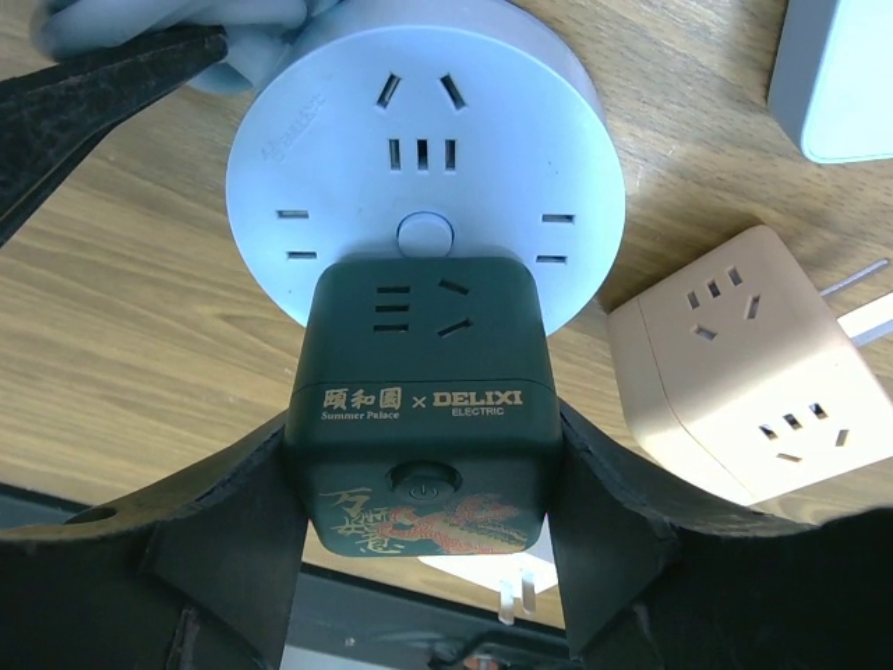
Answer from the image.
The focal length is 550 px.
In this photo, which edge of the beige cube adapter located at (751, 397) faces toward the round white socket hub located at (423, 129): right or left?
left
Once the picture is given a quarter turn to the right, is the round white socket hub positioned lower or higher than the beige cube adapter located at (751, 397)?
higher
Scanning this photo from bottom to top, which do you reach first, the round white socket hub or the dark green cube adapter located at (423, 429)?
the dark green cube adapter
